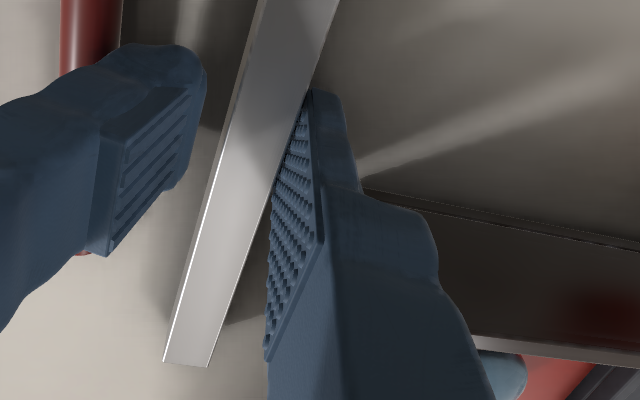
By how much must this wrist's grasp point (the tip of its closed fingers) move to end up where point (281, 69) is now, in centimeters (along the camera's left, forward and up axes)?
(0.0, -2.4, 1.2)

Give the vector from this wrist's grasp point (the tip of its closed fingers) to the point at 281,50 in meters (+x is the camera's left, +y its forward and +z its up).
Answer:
(-0.001, -0.027, 0.016)

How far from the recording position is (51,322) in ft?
0.591

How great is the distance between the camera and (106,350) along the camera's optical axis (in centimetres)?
19.1

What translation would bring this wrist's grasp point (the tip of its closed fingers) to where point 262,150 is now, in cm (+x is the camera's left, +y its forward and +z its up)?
(0.5, -1.3, -0.5)

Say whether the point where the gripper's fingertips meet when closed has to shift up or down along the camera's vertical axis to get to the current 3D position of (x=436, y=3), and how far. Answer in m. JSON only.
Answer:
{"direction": "up", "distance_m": 0.033}

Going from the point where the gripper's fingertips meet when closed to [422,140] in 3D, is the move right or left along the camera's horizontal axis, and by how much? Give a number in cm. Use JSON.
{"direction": "right", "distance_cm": 4.1}

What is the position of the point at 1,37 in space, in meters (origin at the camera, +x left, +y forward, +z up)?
(0.078, 0.124, 0.040)

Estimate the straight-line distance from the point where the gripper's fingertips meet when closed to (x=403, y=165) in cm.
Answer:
3.9

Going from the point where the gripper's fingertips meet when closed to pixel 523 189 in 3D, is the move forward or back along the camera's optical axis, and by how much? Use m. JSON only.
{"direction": "forward", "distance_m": 0.025}

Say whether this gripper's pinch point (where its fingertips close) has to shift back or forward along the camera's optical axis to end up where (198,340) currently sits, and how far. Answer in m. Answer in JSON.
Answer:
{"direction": "forward", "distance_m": 0.025}

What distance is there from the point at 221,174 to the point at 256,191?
1.1 cm

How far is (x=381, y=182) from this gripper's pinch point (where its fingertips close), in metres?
0.036

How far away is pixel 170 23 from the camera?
0.127m

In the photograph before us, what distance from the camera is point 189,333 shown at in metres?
0.166

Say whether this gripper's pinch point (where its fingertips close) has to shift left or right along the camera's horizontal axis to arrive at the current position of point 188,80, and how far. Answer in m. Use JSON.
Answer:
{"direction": "left", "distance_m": 0.020}

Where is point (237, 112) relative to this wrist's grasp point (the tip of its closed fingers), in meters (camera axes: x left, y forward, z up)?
(0.011, -0.019, 0.003)

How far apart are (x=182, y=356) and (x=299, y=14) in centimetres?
11.9

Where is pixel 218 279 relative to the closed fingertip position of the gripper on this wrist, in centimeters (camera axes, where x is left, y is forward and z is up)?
(2.1, 1.1, -4.2)
